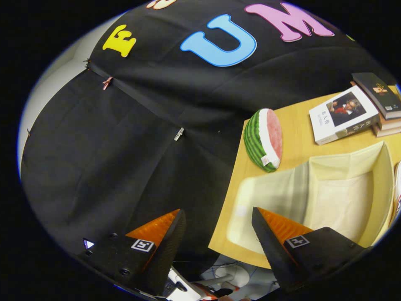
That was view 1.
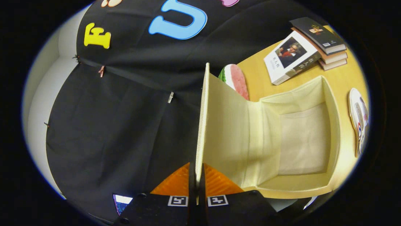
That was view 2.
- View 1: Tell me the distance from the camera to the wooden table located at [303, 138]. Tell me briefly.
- Roughly 43.2cm.
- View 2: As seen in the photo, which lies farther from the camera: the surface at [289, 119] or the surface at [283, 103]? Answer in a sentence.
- The surface at [289, 119] is further.
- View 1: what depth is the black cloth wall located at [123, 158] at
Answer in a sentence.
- That's 71.4cm.
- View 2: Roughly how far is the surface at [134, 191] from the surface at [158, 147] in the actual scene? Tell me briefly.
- Around 47.0cm, point to point.
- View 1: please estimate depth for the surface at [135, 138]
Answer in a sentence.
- The depth is 78.3cm.
